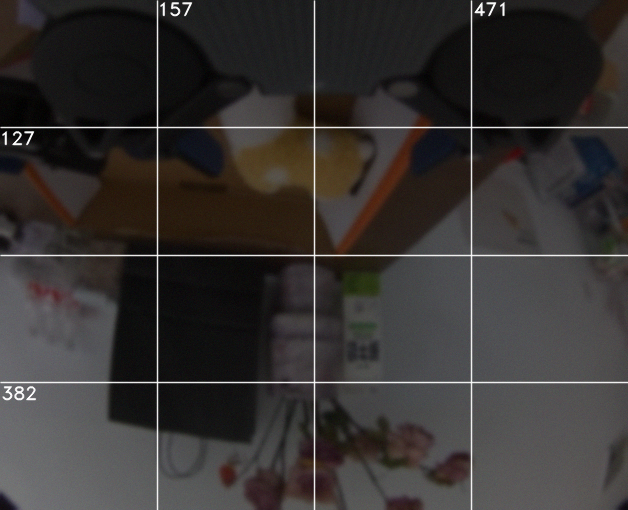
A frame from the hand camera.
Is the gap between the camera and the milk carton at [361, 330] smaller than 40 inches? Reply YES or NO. YES.
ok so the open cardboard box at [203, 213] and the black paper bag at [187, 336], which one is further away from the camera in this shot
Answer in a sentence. The black paper bag sits farther back.
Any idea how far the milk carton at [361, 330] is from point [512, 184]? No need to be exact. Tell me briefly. Close to 39 inches.
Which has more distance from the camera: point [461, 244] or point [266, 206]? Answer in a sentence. Point [461, 244] is deeper.
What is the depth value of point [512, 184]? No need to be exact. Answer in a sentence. It's 40 inches away.
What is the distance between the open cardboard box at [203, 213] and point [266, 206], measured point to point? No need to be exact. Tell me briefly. approx 3 inches
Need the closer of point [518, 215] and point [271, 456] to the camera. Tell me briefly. point [271, 456]
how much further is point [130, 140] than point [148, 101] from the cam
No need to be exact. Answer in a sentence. Point [130, 140] sits 1 inch further back.
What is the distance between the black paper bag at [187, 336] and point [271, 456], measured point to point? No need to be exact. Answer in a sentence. It comes to 11 inches.
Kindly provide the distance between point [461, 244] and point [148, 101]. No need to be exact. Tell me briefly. Estimated: 35 inches.
